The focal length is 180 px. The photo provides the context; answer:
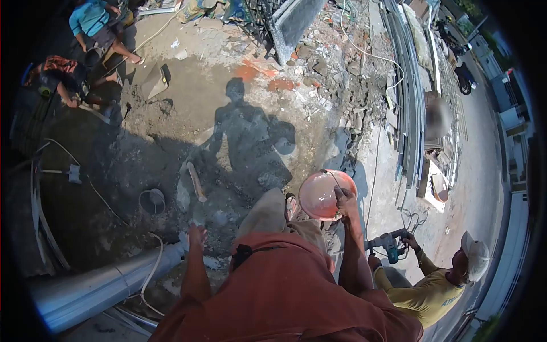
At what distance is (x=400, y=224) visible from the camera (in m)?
1.503

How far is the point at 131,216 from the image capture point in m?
1.271

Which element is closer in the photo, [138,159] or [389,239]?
[389,239]

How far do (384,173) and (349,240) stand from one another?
138.0cm

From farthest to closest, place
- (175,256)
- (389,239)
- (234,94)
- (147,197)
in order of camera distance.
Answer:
(234,94)
(147,197)
(175,256)
(389,239)

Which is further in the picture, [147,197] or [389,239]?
[147,197]

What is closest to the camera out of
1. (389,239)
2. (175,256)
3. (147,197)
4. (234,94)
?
(389,239)

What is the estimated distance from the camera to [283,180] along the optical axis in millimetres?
1386

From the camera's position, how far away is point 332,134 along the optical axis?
1.411 meters

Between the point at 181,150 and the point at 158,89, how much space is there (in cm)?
71.2

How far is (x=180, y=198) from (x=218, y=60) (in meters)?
1.356

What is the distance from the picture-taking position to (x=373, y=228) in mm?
1441

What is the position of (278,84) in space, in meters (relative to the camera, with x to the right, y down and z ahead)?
(0.049, -0.839, 1.444)

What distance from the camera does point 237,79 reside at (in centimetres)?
143.3

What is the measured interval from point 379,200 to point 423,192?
0.672m

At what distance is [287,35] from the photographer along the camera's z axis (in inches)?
43.90

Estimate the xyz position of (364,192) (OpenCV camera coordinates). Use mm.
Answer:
(834, 143, 1445)

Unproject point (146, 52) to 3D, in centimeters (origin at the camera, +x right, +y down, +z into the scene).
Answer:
(-150.1, -147.5, 127.1)

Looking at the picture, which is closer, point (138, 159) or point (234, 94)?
point (138, 159)

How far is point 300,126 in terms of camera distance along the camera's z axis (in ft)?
4.701

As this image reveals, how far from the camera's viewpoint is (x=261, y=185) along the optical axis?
1.250m

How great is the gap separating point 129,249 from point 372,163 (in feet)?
8.355

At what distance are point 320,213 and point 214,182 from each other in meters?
0.783
